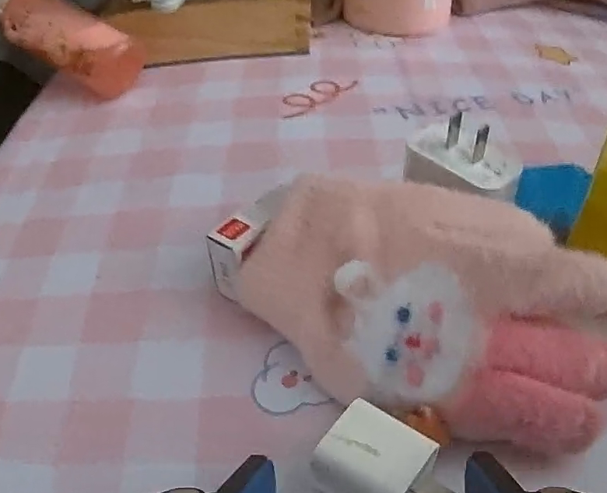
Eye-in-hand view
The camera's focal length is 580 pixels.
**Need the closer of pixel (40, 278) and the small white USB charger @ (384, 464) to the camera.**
The small white USB charger @ (384, 464).

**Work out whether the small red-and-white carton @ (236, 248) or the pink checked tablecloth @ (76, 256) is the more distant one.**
The pink checked tablecloth.

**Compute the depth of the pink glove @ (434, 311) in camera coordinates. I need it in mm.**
168 mm.

